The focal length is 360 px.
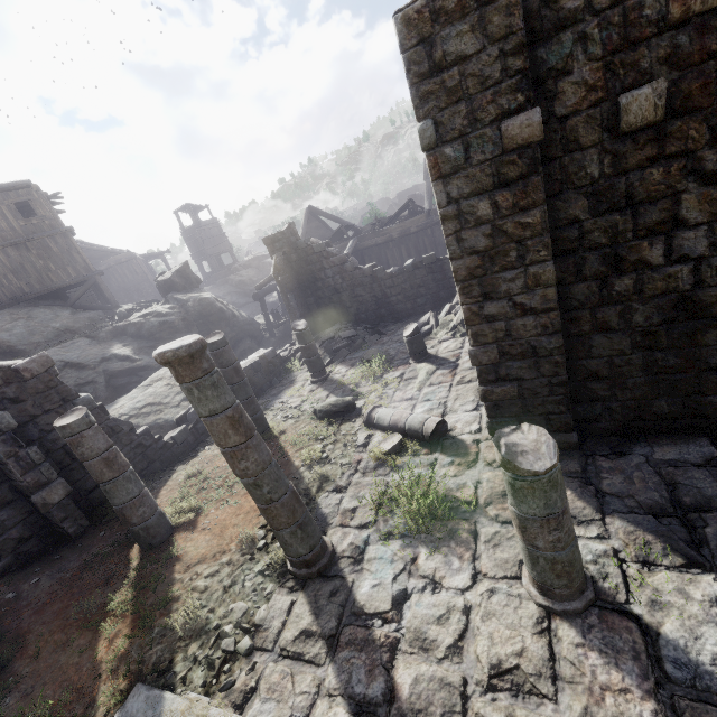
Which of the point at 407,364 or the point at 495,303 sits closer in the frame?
the point at 495,303

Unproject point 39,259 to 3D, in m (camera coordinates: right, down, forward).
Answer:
(-18.84, -5.86, 21.19)

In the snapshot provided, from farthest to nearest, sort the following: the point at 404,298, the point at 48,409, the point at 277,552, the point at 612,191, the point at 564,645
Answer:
the point at 404,298 > the point at 48,409 > the point at 277,552 > the point at 612,191 > the point at 564,645

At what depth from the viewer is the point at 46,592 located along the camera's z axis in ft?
20.8

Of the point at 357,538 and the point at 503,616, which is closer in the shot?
the point at 503,616

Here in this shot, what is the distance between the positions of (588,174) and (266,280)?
20594 mm

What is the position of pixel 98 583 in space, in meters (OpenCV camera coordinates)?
(-4.57, 3.94, 6.29)

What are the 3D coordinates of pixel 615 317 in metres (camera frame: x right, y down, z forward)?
(3.68, -0.58, 5.12)

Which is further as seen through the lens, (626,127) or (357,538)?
(357,538)

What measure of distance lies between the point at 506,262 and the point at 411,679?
5119 mm

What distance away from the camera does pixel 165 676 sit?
4.67 meters

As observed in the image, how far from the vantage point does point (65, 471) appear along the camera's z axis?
7.99 meters

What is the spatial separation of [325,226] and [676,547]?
28946 millimetres

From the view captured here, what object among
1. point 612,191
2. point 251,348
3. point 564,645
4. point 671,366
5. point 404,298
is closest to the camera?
point 564,645

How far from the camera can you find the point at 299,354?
15.9 metres

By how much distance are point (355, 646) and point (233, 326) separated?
19.2m

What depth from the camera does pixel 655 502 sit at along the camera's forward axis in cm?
474

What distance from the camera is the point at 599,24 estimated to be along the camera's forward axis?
3.88 meters

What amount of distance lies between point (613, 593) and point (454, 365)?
6704mm

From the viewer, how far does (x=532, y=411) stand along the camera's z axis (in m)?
5.93

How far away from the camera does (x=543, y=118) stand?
14.3 feet

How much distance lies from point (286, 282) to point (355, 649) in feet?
47.3

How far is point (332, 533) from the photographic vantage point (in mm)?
6125
